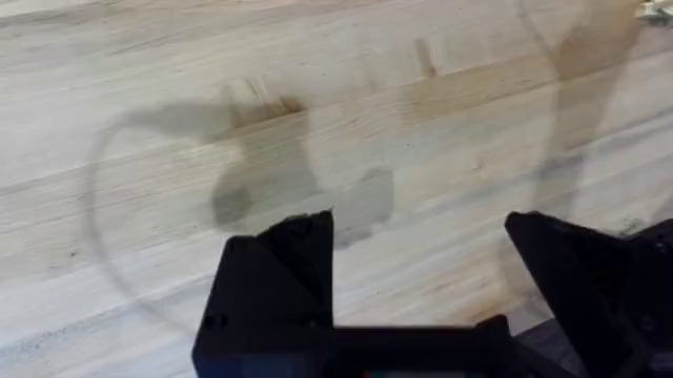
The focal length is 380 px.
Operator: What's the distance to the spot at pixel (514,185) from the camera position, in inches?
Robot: Estimated at 19 in.
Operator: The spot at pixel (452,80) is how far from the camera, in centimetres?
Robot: Close to 45 cm.
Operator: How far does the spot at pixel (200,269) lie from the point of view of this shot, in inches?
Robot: Around 16 in.
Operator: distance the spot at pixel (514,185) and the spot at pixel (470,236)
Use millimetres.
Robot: I get 89 mm.
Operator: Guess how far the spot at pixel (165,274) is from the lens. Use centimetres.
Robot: It's roughly 39 cm from the lens.
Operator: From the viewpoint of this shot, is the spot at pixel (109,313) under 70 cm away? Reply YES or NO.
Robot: YES
